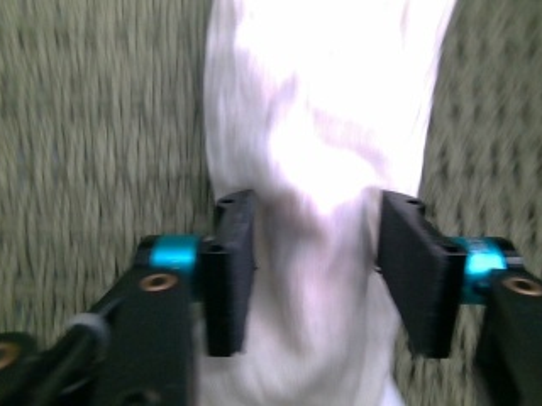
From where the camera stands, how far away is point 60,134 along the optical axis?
12.4cm

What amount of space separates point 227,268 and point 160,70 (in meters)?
0.09

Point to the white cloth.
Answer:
[320, 127]

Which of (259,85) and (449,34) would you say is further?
(449,34)

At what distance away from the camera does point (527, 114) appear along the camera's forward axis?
13.8 centimetres

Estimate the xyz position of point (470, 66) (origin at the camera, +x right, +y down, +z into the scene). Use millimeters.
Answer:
(76, -52, 137)

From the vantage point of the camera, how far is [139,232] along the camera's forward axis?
0.409ft

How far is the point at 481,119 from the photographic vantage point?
13.6cm

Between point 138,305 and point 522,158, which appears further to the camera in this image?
point 522,158

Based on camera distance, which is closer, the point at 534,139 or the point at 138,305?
the point at 138,305

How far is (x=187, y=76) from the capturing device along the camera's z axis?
0.422 ft

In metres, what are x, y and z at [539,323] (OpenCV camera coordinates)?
(0.043, 0.019, 0.057)

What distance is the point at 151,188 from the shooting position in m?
0.13

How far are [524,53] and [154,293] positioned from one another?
15.8cm

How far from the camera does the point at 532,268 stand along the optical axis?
0.13m

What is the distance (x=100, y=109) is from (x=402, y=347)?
0.14 metres

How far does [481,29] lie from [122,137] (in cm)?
13.9

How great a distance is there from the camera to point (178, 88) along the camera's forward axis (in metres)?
0.13
